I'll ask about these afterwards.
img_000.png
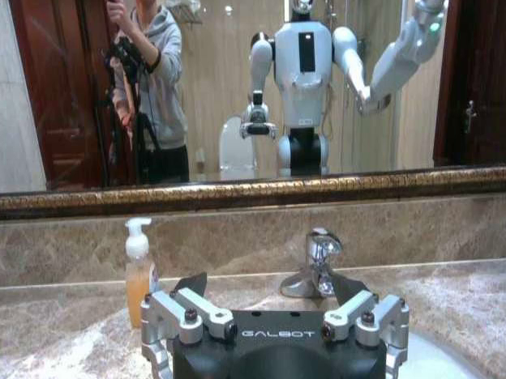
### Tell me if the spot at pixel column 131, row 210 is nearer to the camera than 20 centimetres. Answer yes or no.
No

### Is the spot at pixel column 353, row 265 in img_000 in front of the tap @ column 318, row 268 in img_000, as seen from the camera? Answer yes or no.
No

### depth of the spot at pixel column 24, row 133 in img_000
Approx. 93.4 centimetres

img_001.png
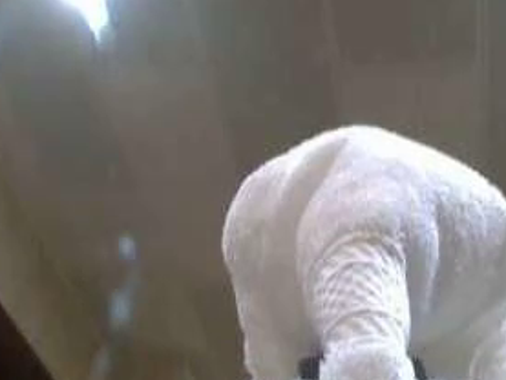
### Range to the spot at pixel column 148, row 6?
Approx. 122.0 centimetres

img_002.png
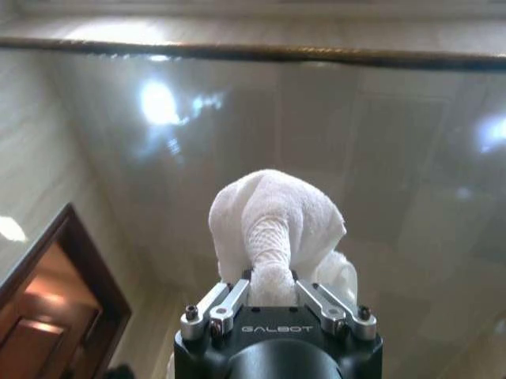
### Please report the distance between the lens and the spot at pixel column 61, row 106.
Approx. 116.2 centimetres

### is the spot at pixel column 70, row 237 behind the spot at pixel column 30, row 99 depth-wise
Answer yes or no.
Yes

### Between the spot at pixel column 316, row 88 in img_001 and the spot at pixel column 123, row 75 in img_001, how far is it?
Approx. 43.4 centimetres

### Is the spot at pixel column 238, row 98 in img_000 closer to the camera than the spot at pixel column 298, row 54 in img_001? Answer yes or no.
No

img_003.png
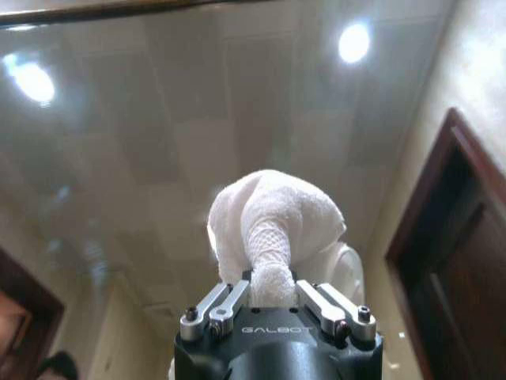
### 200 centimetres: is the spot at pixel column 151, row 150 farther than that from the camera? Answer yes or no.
No

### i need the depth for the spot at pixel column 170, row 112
Approx. 115.2 centimetres

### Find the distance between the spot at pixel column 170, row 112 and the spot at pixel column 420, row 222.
Approx. 125.0 centimetres

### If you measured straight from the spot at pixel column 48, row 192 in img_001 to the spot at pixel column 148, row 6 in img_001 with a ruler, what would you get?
Approx. 61.9 centimetres

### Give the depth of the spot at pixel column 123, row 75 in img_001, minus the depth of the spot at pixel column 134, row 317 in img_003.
-67.0 centimetres

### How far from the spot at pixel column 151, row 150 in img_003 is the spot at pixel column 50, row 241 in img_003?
Approx. 92.5 centimetres

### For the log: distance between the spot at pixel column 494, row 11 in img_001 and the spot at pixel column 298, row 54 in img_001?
Approx. 37.7 centimetres

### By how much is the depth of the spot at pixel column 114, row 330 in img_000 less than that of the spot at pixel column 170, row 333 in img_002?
129.1 centimetres

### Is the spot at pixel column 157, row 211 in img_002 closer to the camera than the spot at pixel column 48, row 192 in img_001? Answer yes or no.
Yes

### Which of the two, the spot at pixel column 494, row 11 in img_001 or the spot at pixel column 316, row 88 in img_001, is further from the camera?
The spot at pixel column 316, row 88 in img_001

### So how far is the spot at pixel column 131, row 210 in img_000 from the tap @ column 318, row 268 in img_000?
Approx. 34.5 centimetres

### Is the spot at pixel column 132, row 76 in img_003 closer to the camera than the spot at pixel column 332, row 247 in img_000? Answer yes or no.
No

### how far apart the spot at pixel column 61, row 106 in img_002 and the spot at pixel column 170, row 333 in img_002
Approx. 117.6 centimetres

